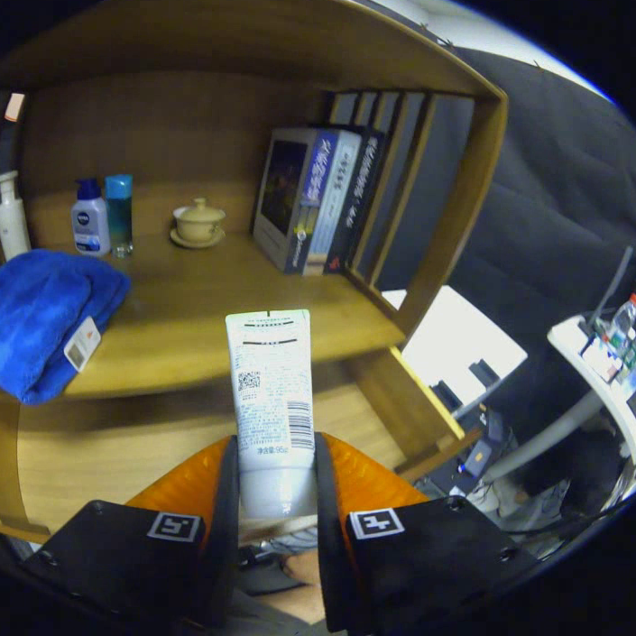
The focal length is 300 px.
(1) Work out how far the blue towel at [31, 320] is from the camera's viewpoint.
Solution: Somewhere near 19.7 centimetres.
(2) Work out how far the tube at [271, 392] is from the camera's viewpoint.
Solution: Somewhere near 12.9 centimetres.
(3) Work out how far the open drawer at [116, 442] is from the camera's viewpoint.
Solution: Somewhere near 31.7 centimetres.
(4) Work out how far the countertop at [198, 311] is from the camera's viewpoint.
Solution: Somewhere near 34.8 centimetres.
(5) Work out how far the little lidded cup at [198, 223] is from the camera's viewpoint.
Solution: Somewhere near 43.8 centimetres.
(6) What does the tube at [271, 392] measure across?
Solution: Roughly 3.5 centimetres.
